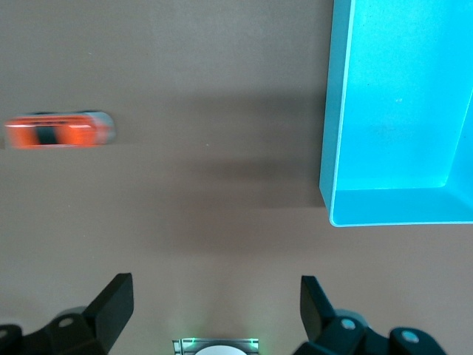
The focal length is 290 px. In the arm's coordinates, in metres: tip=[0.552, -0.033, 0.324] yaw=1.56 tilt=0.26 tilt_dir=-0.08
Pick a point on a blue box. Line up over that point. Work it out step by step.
Blue box: at (397, 148)
Spot straight below the gripper: (232, 142)
Error right in the picture ≈ 0.272 m
Error up in the picture ≈ -0.012 m
Picture right, in the arm's axes = (cos(yaw), sin(yaw)) = (cos(1.56), sin(1.56)) = (0.011, 1.000)
Picture up, in the arm's axes = (-sin(yaw), cos(yaw)) = (-1.000, 0.011)
Move = error right × picture right + error up × picture up = 0.272 × (0.011, 1.000) + (-0.012) × (-1.000, 0.011) = (0.015, 0.272) m
Target = tip + move = (0.552, -0.033) + (0.015, 0.272) = (0.567, 0.239) m
Distance to move = √(0.015² + 0.272²) = 0.272 m
Lined up before moving (within 0.02 m)? 0.272 ≥ 0.02, so no
